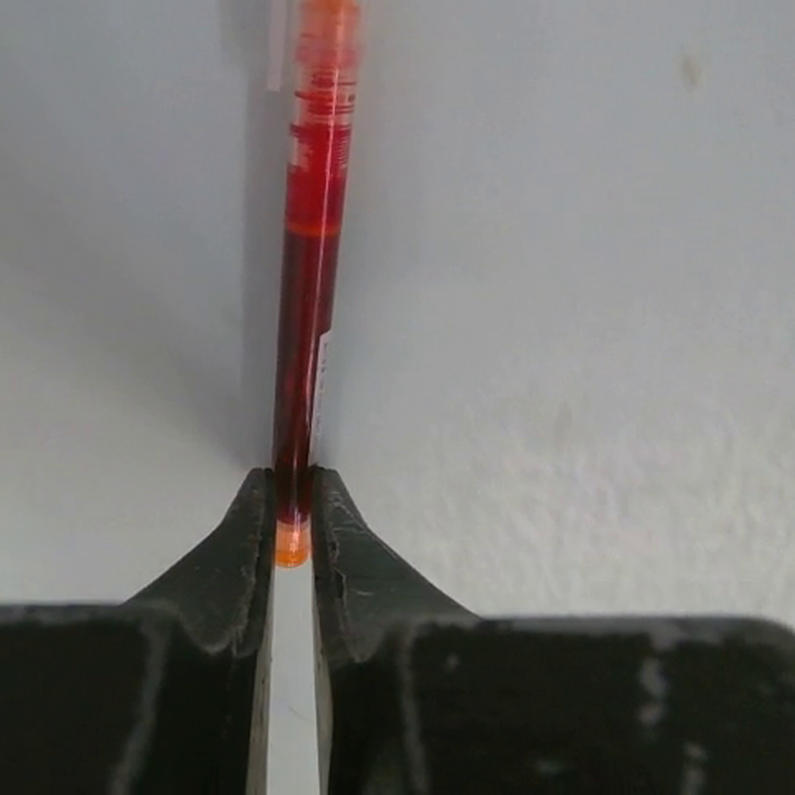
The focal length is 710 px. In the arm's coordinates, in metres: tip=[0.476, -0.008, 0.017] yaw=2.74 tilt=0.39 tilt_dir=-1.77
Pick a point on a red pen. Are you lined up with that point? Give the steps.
Red pen: at (333, 62)
Going straight down, the gripper lands at: (297, 467)
Gap right in the image ≈ 0.007 m
Gap up in the image ≈ 0.081 m
Image right, in the arm's axes = (cos(yaw), sin(yaw)) = (cos(2.74), sin(2.74)) = (-0.920, 0.391)
Image up, in the arm's axes = (-sin(yaw), cos(yaw)) = (-0.391, -0.920)
Move = gap right · image right + gap up · image up = 0.007 · (-0.920, 0.391) + 0.081 · (-0.391, -0.920) = (-0.038, -0.072) m
New position = tip + move = (0.476, -0.008) + (-0.038, -0.072) = (0.438, -0.080) m
Length of the move = √((-0.038)² + (-0.072)²) = 0.081 m
Lined up (within 0.02 m)? 0.081 ≥ 0.02, so no
